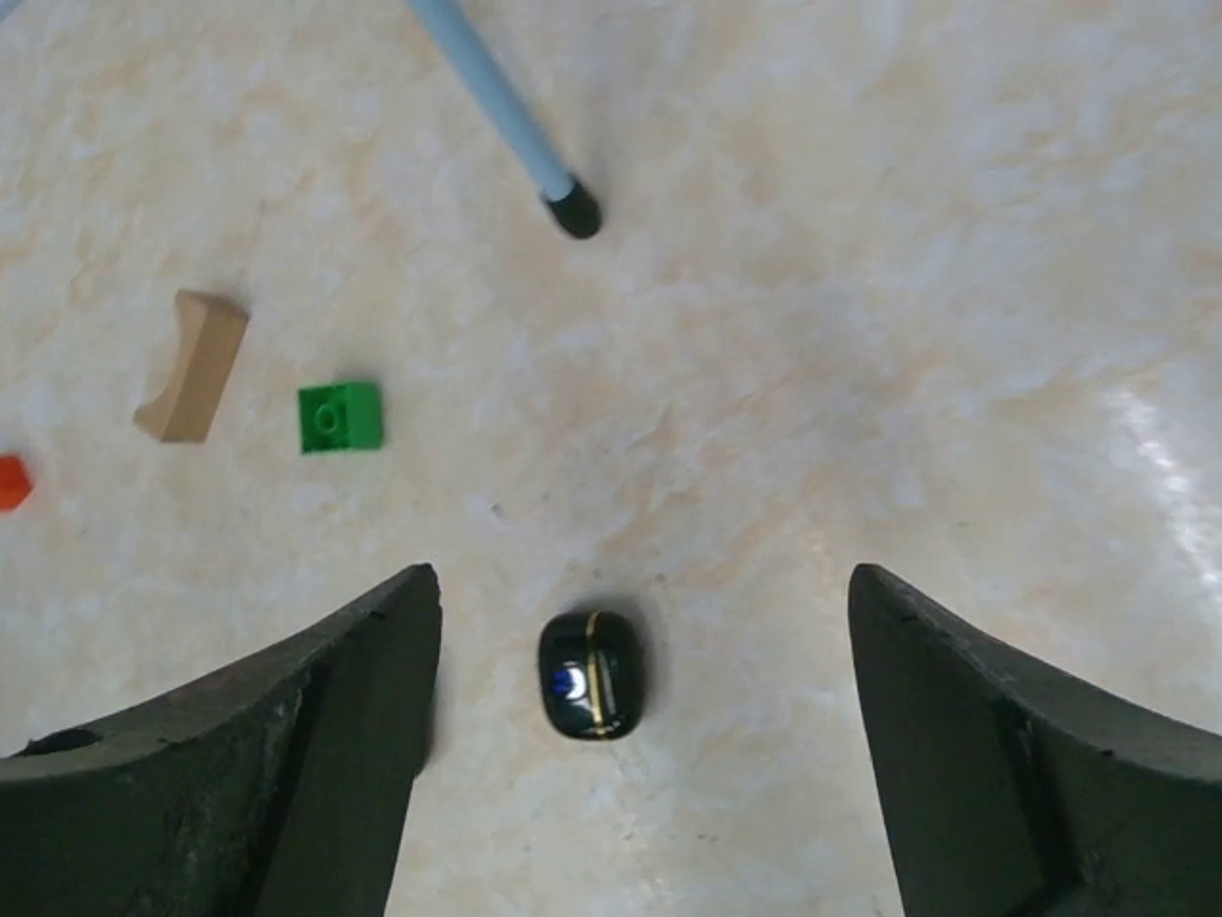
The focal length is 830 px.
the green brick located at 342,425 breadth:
4cm.
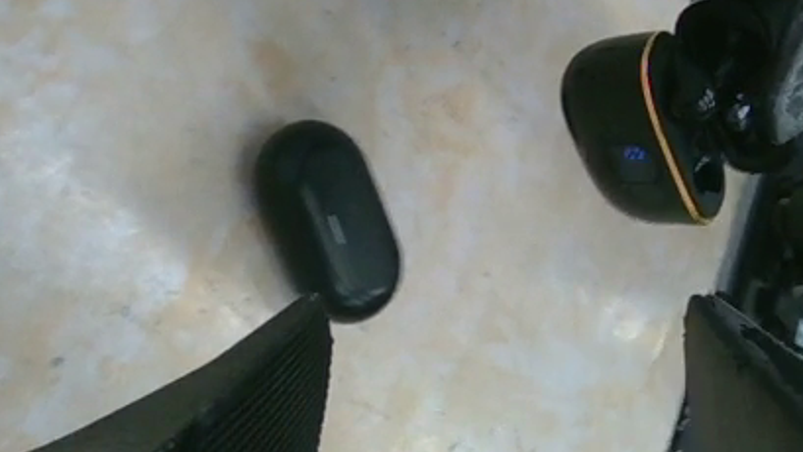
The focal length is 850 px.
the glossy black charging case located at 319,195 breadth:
4cm.
